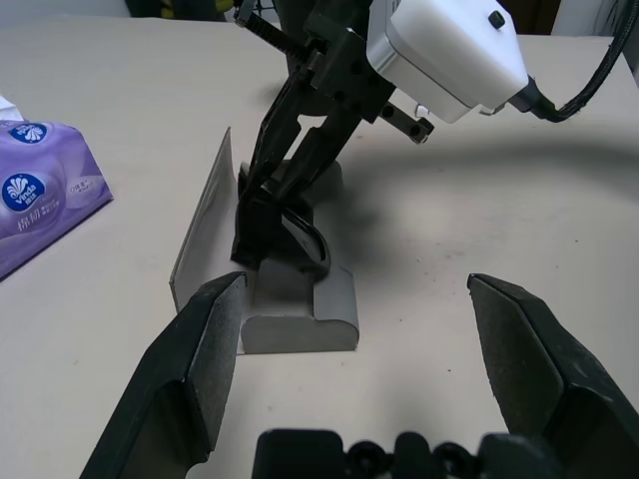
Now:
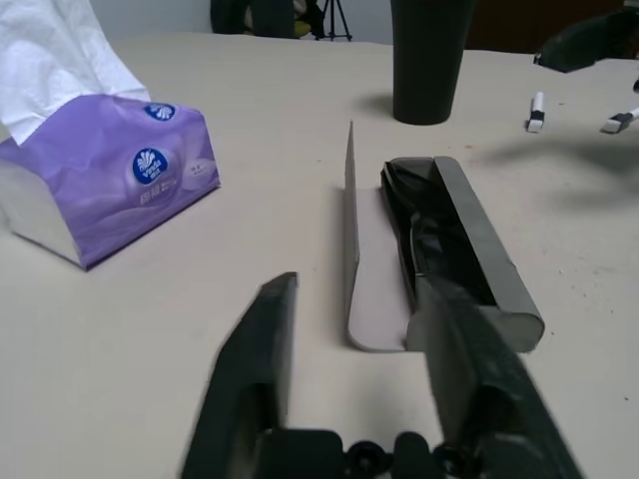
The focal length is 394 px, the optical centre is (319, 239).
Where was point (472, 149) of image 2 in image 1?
[362, 139]
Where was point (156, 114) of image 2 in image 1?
[24, 136]
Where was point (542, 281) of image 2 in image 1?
[400, 271]
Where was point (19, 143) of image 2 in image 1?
out of view
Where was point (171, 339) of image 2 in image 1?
[50, 366]
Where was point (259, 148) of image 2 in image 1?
[157, 152]
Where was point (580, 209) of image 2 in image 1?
[448, 194]
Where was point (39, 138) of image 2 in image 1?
out of view
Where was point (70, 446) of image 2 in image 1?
out of view
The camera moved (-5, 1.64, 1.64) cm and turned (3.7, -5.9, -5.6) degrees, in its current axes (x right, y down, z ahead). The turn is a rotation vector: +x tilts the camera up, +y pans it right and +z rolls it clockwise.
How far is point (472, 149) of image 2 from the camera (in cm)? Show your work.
In image 1: (362, 139)
Lens distortion: small
With the camera's turn undone = (362, 139) rotated by (-3.7, 5.9, 5.6) degrees = (411, 171)
Parallax in x = 411 - 472 = -61 px
Pixels from centre = 411 - 319 = 92 px
Depth = (focal length * move right - pixels from centre * move ahead) / parallax = (394 * (-5) - 92 * 1.64) / (-61) = (-1970 - 150.88) / (-61) = -2120.88 / (-61) = 34.8 cm
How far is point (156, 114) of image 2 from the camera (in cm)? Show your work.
In image 1: (24, 136)
Lens distortion: small
With the camera's turn undone = (24, 136) rotated by (-3.7, 5.9, 5.6) degrees = (96, 145)
Parallax in x = 96 - 156 = -60 px
Pixels from centre = 96 - 319 = -223 px
Depth = (focal length * move right - pixels from centre * move ahead) / parallax = (394 * (-5) - (-223) * 1.64) / (-60) = (-1970 - (-365.72)) / (-60) = -1604.28 / (-60) = 26.7 cm
